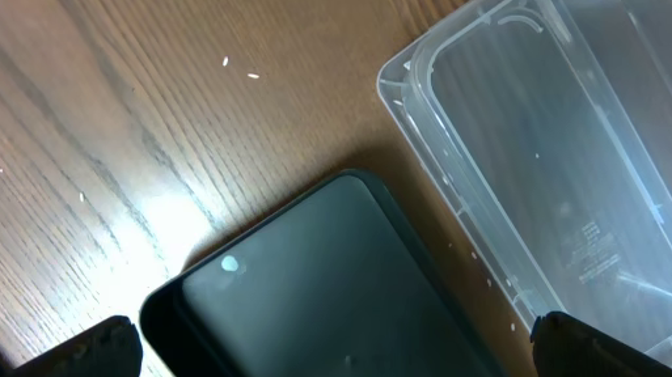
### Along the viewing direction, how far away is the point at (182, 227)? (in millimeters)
312

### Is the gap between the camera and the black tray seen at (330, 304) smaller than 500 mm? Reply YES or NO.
YES.

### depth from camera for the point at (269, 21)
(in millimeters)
293

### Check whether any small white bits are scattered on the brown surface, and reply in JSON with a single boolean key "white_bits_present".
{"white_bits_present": true}

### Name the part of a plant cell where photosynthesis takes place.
The chloroplast

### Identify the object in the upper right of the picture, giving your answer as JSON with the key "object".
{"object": "clear plastic container"}

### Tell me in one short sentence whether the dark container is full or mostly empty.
The dark container is mostly empty.

